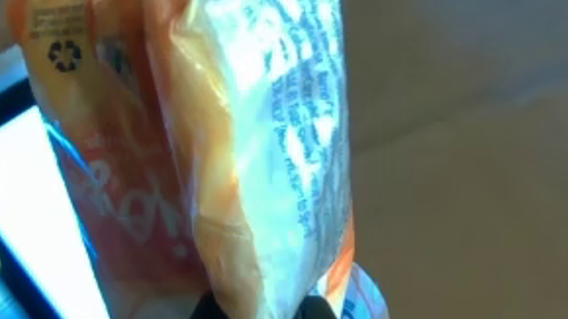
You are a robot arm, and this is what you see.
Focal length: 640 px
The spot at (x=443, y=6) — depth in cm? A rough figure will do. 20
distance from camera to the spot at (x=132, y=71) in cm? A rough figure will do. 8
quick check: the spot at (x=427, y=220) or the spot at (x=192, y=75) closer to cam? spot at (x=192, y=75)
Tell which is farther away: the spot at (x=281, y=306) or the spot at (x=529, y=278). spot at (x=529, y=278)
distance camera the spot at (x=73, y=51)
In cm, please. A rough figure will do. 8
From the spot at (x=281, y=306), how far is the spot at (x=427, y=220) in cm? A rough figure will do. 17
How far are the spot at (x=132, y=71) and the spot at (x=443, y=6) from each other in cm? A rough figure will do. 14
